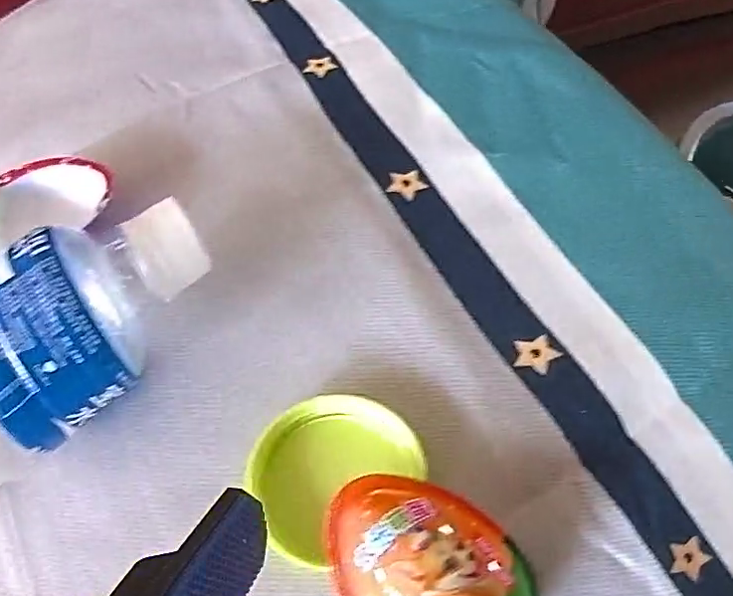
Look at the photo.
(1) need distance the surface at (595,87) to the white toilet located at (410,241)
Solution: White toilet not found
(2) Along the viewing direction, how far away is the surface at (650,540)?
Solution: Around 6.8 inches
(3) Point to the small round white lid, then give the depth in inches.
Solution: (46,190), 9.8 inches
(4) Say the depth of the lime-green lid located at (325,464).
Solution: Around 7.7 inches
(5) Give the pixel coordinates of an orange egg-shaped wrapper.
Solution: (431,584)
